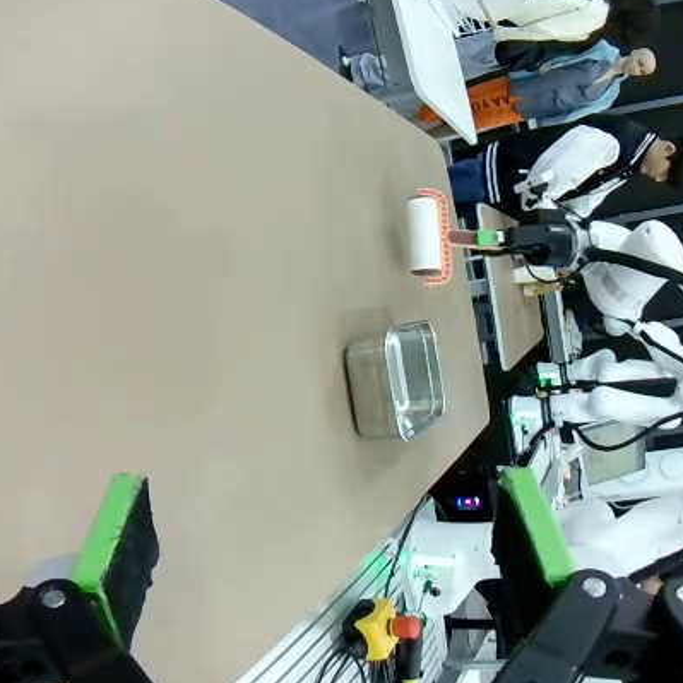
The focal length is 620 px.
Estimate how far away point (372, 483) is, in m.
0.688
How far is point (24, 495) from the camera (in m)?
0.302
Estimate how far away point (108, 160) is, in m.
0.400
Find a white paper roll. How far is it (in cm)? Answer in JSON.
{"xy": [423, 209], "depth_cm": 82.0}
